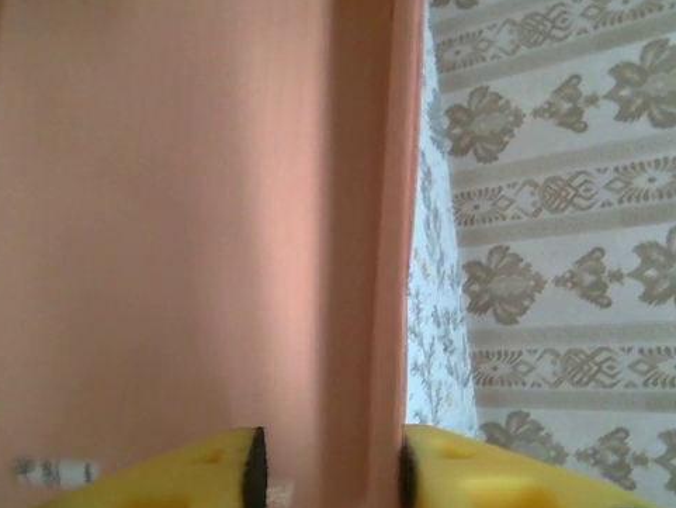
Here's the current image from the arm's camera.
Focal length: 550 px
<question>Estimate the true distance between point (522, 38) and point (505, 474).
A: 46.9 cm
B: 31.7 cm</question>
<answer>A</answer>
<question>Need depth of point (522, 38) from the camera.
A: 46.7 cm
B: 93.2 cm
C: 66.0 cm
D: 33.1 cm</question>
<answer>A</answer>
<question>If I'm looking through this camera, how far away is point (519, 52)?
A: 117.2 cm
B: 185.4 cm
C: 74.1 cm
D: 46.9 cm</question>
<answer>D</answer>
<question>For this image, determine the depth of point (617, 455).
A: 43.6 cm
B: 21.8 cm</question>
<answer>A</answer>
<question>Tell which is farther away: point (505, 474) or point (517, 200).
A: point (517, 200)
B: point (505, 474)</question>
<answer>A</answer>
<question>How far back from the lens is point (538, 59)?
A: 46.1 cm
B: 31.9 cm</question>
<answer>A</answer>
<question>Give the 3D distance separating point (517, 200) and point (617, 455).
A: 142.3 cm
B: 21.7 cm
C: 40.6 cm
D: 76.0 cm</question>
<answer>B</answer>
